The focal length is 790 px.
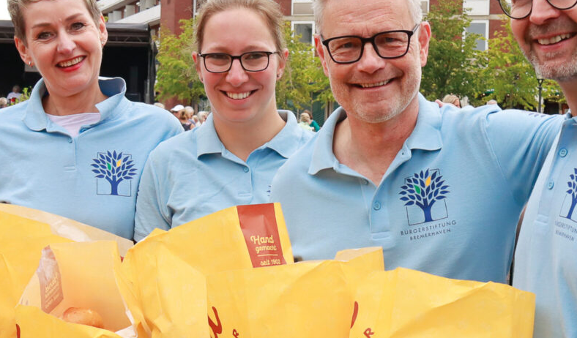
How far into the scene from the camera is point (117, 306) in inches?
76.8

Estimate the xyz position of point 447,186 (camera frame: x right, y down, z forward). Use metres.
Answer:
(0.44, 0.05, 2.19)

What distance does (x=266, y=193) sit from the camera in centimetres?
277

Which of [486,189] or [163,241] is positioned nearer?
[163,241]

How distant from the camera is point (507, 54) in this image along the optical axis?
31.9 meters

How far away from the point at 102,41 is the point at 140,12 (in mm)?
62737

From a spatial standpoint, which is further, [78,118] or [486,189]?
[78,118]

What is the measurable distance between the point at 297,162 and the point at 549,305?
39.7 inches

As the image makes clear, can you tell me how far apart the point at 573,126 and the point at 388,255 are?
0.67 m

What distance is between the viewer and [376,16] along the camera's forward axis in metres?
2.18

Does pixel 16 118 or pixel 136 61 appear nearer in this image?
pixel 16 118

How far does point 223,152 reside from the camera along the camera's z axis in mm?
2809

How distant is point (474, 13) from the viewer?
39844 mm

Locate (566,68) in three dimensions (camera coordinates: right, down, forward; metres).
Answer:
(0.60, -0.22, 1.72)

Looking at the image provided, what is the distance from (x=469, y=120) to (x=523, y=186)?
0.25 metres

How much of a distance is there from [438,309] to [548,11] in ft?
2.43

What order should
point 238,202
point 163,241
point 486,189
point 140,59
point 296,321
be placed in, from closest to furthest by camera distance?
point 296,321 < point 163,241 < point 486,189 < point 238,202 < point 140,59

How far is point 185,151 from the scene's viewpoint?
2.81 meters

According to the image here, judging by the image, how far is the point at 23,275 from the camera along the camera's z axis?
197 cm

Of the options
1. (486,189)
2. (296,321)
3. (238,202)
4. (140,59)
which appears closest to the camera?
(296,321)

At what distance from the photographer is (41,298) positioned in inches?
74.0

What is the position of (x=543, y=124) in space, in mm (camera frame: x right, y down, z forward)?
(689, -121, 2138)

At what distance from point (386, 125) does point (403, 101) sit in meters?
0.11
